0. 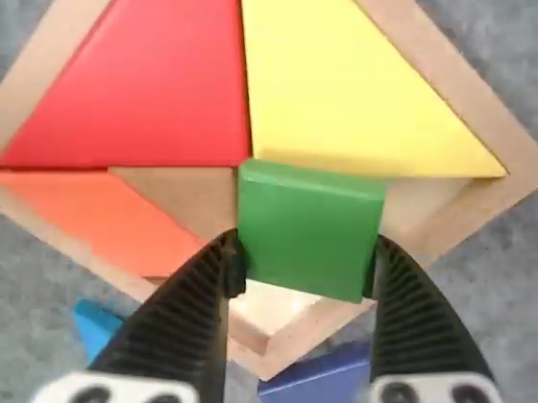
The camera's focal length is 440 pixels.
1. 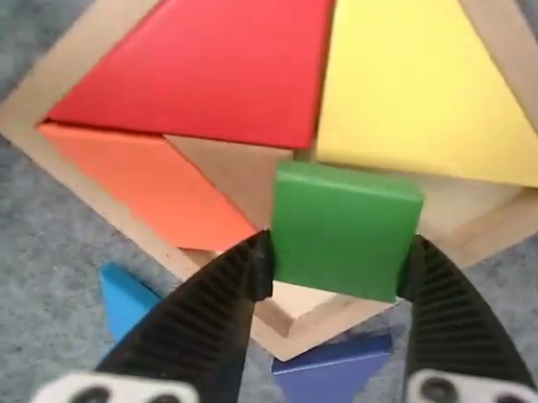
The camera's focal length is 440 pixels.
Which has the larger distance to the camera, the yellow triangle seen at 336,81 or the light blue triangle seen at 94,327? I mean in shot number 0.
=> the light blue triangle
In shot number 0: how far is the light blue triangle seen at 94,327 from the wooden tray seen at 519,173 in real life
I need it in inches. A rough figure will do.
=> around 6 inches
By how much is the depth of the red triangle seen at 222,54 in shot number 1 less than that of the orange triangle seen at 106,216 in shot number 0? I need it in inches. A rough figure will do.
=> 1 inch
